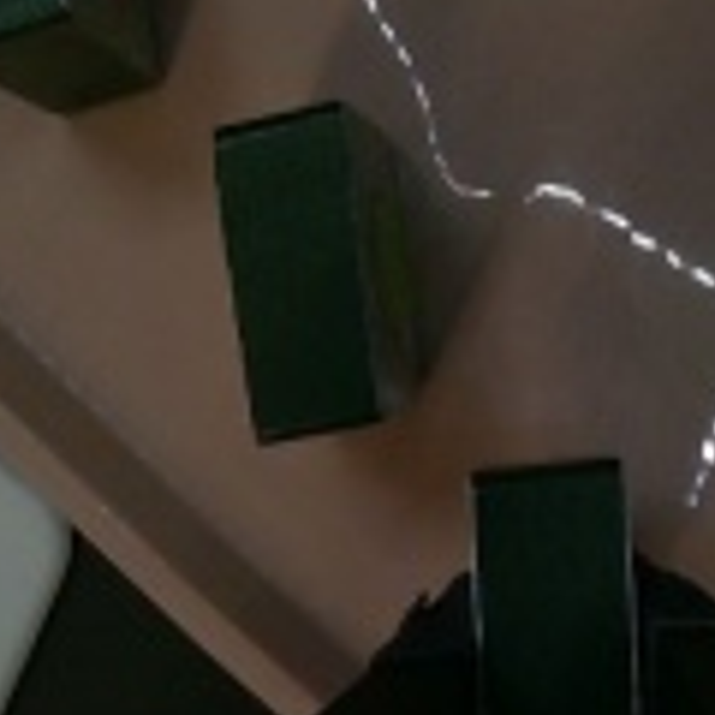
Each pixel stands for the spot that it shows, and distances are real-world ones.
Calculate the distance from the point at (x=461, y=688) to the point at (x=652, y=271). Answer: about 88 millimetres
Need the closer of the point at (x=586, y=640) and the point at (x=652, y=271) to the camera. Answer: the point at (x=586, y=640)
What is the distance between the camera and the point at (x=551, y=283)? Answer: about 171 millimetres
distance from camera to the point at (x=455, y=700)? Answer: about 100 millimetres
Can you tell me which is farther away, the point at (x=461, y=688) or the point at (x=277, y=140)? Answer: the point at (x=277, y=140)
